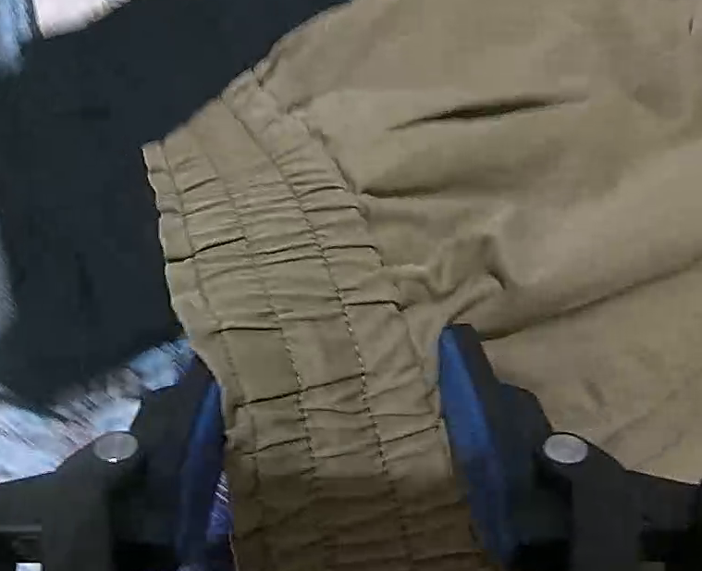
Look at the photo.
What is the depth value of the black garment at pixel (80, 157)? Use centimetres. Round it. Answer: Approximately 30 cm.
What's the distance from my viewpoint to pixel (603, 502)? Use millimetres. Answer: I'd estimate 69 mm.
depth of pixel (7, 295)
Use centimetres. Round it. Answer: Pixel (7, 295) sits about 27 cm away.
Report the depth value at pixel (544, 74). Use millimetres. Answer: That's 166 mm.
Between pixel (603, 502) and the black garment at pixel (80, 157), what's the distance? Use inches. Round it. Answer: Close to 12 in.
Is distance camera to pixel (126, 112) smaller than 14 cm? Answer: Nope.
